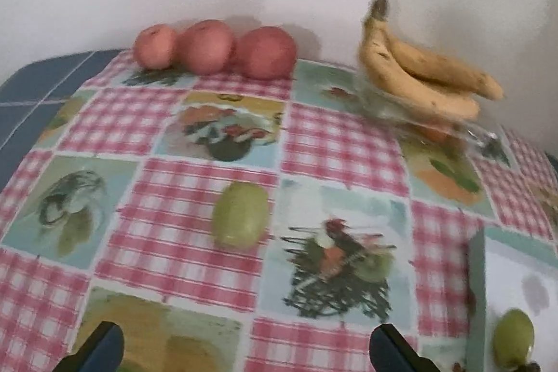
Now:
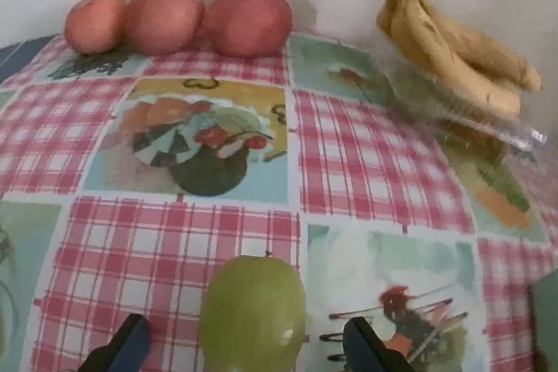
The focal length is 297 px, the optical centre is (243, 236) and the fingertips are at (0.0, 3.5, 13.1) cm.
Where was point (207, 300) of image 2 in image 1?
[216, 210]
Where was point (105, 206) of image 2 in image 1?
[167, 163]
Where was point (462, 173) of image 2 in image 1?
[413, 160]
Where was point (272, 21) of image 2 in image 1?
[281, 55]
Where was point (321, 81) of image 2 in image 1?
[315, 97]
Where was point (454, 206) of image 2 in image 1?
[395, 178]
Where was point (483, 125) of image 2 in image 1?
[440, 127]
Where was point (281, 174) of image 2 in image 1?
[272, 153]
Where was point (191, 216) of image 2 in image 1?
[216, 171]
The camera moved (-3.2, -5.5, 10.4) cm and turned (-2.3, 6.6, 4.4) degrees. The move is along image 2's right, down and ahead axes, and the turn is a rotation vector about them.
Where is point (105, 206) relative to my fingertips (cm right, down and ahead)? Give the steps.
In image 1: (167, 163)
Lens distortion: large, but it has little effect on this depth
With the camera's turn undone = (167, 163) rotated by (2.3, -6.6, -4.4) degrees = (122, 155)
Parallax in y = 155 − 206 = -51 px
Pixels from centre = 155 − 236 = -81 px
Depth = (focal length × move down − pixels from centre × move ahead) ÷ parallax = (297 × (-5.5) − (-81) × 10.4) ÷ (-51) = (-1633.5 − (-842.4)) ÷ (-51) = -791.1 ÷ (-51) = 15.5 cm
Right of the camera ≈ -7.8 cm
Down from the camera ≈ -1.7 cm
From the fingertips = (right, down, depth) − fingertips = (-7.8, -1.7, 15.5) − (0.0, 3.5, 13.1) = (-7.8, -5.2, 2.4) cm
If I closed now, would that point be between the fingertips? no
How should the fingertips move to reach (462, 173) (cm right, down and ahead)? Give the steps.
In image 1: (413, 160)
Lens distortion: too large to triangulate
Depth ≈ 18.5 cm
Right of the camera ≈ 17.4 cm
Down from the camera ≈ -5.0 cm
From the fingertips = (right, down, depth) − fingertips = (17.4, -5.0, 18.5) − (0.0, 3.5, 13.1) = (17.4, -8.5, 5.4) cm
If I closed now, would that point be between the fingertips? no
